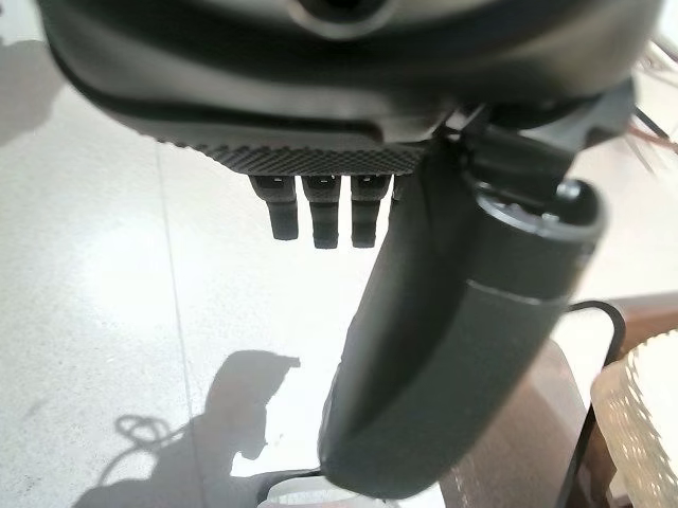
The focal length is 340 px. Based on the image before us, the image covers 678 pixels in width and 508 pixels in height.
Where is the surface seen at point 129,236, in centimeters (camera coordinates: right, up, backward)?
(-38.5, 2.4, -60.4)

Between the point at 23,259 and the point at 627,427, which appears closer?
the point at 627,427

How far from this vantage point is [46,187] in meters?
0.611

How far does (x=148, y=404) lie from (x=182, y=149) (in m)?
0.502

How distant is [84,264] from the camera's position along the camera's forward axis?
55.9 cm

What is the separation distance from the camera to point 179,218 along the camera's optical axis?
2.118 ft

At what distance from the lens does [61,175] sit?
0.632m

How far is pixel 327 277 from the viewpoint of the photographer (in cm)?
65.6

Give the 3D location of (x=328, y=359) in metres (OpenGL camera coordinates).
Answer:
(-0.031, -0.186, -0.579)

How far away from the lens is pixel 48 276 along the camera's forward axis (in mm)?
534

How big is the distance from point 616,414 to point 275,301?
0.482 meters

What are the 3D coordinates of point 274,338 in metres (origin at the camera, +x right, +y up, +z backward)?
(-0.122, -0.149, -0.576)

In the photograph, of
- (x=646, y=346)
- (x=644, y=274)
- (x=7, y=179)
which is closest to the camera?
(x=646, y=346)

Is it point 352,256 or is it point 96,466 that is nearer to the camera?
point 96,466

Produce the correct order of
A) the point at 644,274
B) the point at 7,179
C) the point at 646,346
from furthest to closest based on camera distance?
1. the point at 644,274
2. the point at 7,179
3. the point at 646,346

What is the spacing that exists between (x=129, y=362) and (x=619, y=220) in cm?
119.2

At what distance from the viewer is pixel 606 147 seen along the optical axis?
111.2 centimetres

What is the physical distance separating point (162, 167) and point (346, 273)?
432mm

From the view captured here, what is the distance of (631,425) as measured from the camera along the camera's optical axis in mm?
274

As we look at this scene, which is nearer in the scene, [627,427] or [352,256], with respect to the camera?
[627,427]

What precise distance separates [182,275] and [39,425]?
266 mm

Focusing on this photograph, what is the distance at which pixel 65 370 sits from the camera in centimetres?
48.0

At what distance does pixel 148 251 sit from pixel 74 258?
108 mm
